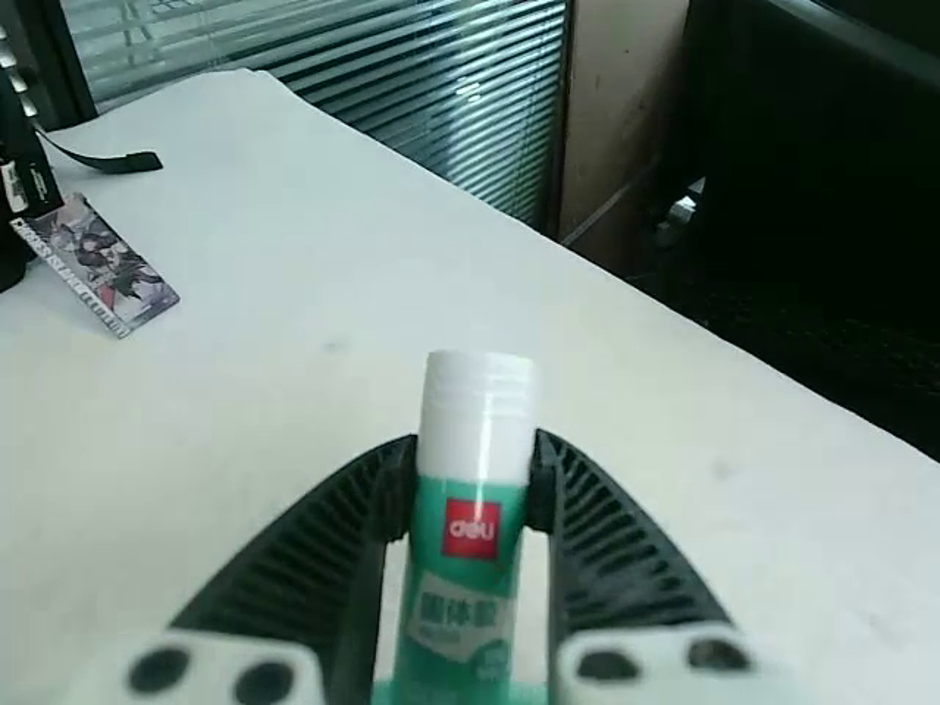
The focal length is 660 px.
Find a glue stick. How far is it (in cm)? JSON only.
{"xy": [466, 564], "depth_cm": 12.2}
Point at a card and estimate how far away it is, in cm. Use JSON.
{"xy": [97, 266], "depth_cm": 41.9}
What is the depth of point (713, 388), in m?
0.462
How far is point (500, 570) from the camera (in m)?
0.124
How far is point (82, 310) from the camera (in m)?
0.434
